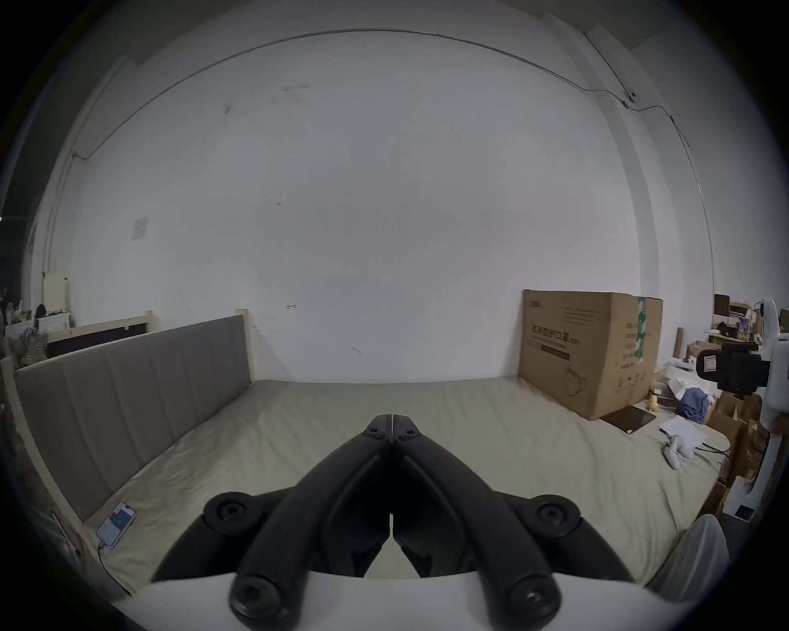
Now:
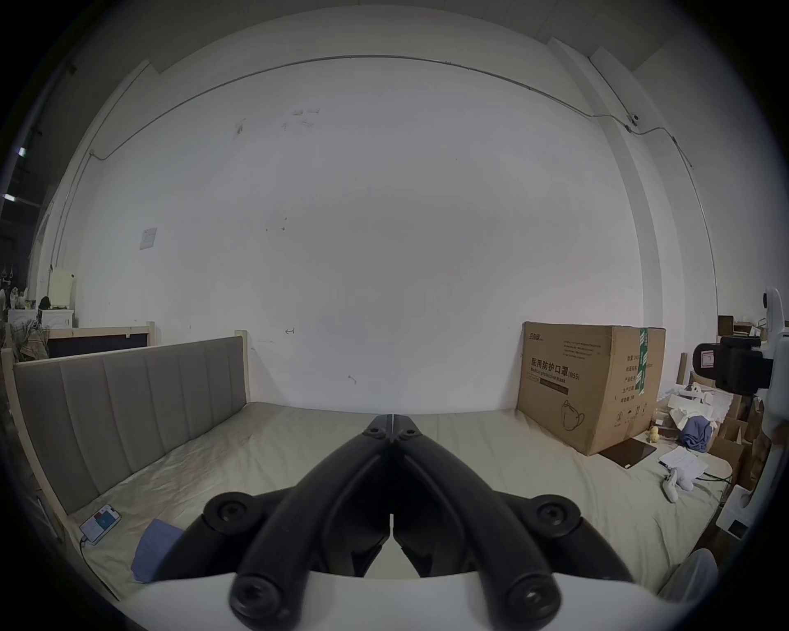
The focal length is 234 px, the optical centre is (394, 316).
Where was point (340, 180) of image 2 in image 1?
[335, 153]
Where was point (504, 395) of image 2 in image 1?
[505, 362]
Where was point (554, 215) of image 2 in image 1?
[551, 185]
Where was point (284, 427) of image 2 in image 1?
[291, 402]
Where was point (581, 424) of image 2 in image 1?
[583, 389]
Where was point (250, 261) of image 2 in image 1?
[247, 238]
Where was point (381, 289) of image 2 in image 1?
[382, 258]
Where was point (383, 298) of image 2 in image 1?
[384, 268]
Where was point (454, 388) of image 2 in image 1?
[456, 355]
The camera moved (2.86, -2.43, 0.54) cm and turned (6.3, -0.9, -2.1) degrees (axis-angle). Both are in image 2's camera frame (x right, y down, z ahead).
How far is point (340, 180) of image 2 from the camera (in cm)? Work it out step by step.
In image 1: (335, 153)
Lens distortion: too large to triangulate
Depth by eye ≈ 113.9 cm
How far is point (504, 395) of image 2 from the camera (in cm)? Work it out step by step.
In image 1: (505, 362)
Lens distortion: too large to triangulate
Depth by eye ≈ 118.6 cm
